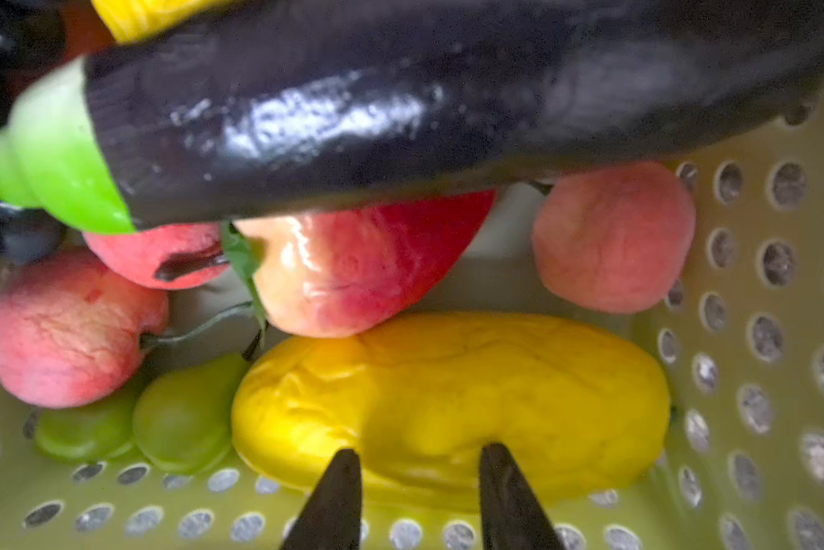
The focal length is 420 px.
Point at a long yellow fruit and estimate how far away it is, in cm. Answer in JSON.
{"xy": [441, 383], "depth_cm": 11.1}
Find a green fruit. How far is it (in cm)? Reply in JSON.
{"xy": [184, 406], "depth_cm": 12.3}
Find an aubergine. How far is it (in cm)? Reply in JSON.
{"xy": [581, 15], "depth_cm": 4.9}
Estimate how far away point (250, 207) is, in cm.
6.8
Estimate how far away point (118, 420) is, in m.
0.130
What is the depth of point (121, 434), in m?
0.131
